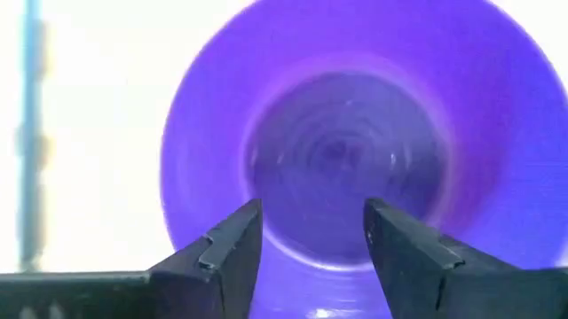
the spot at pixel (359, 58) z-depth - 13.0 cm.
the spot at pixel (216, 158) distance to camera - 13.2 cm.
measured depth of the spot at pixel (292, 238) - 13.6 cm.
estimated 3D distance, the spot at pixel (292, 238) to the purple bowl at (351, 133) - 5.6 cm.
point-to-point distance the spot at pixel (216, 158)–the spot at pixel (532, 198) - 13.4 cm.
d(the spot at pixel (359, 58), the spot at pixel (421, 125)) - 4.1 cm.
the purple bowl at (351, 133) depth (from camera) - 13.1 cm.
